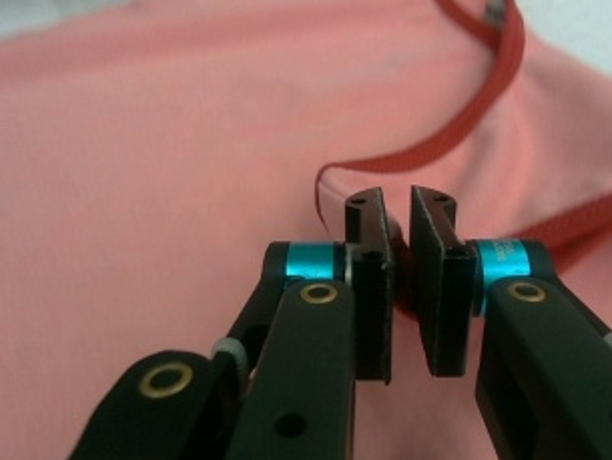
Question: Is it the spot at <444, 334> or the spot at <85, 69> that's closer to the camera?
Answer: spot at <444, 334>

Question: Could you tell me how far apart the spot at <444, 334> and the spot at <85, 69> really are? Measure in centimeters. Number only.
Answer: 22.7

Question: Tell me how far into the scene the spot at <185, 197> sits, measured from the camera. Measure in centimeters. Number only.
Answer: 16.8

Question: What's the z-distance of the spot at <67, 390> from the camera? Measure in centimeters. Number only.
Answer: 13.1

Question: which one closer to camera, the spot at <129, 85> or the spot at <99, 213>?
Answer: spot at <99, 213>

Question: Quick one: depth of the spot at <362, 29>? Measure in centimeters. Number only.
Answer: 22.5

